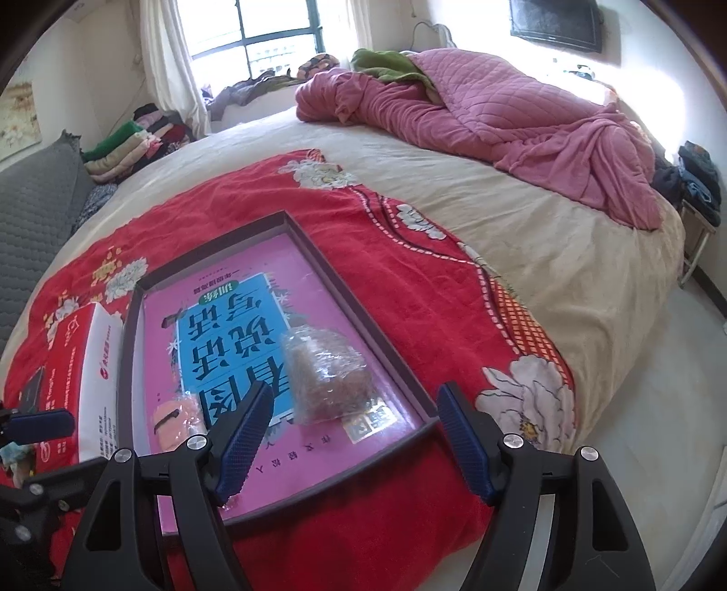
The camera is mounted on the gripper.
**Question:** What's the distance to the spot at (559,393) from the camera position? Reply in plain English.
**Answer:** Somewhere near 171 mm.

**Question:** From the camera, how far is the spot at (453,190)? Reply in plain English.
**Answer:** Roughly 389 mm.

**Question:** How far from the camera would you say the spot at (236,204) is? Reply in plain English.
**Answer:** Approximately 419 mm.

